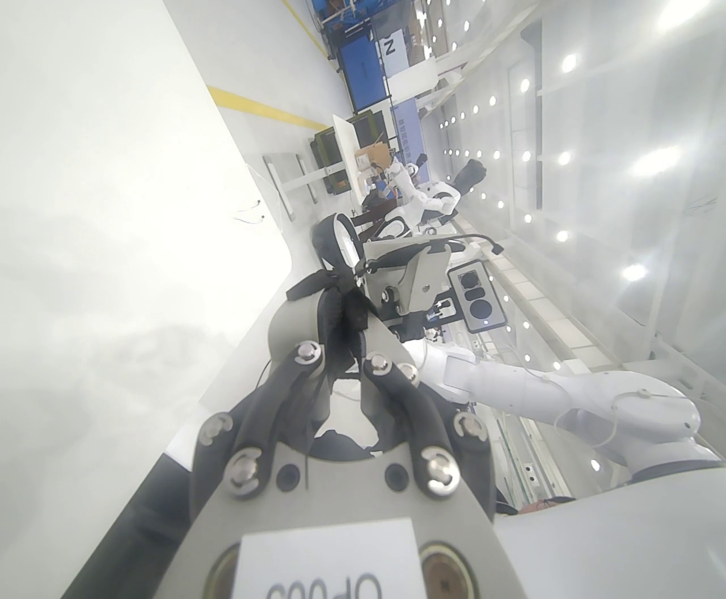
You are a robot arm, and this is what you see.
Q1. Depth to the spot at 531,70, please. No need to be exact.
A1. 466 centimetres

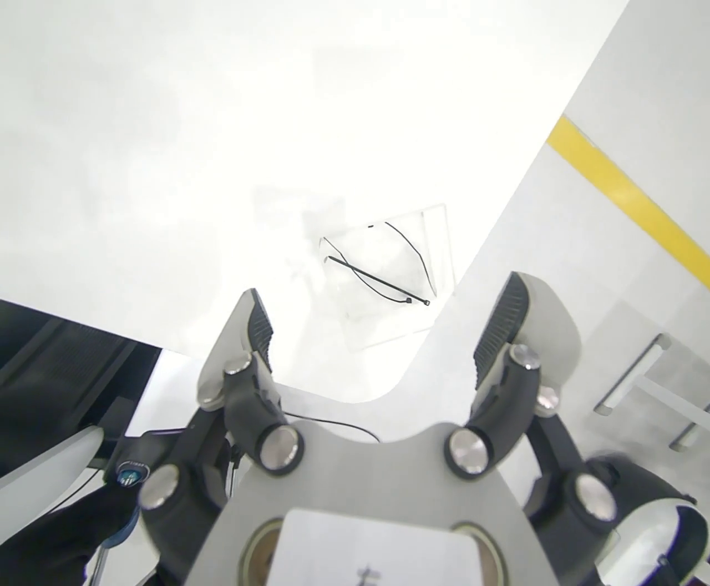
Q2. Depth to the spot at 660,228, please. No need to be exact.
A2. 103 centimetres

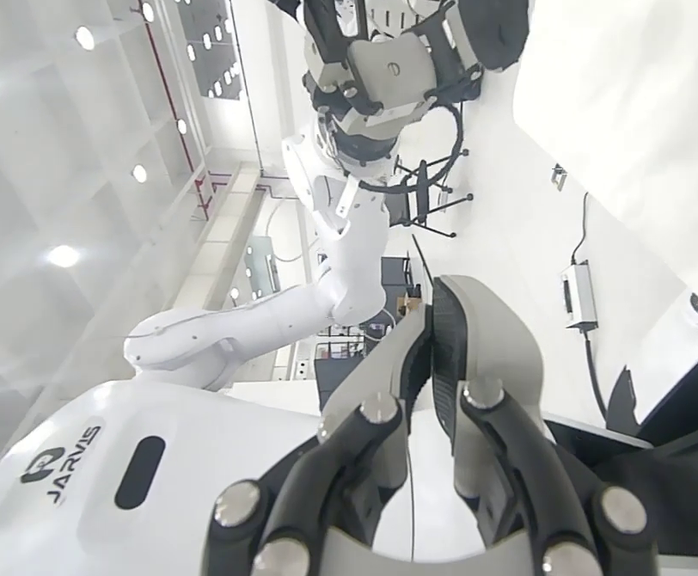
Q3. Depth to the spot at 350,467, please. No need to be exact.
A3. 8 centimetres

